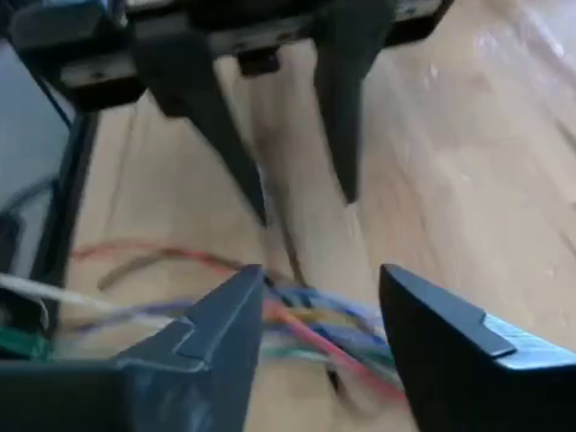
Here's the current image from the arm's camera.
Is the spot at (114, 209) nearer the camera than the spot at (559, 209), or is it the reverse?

The spot at (559, 209) is nearer the lens.

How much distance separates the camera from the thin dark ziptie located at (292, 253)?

I'd estimate 17.3 centimetres.

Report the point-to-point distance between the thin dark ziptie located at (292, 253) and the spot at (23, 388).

Estimated: 14.2 centimetres.

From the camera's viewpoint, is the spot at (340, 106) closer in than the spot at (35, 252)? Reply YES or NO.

YES

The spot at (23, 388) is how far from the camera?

About 3.3 centimetres from the camera.

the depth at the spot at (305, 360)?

Around 14.7 centimetres.

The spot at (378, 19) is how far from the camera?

About 14.8 centimetres from the camera.

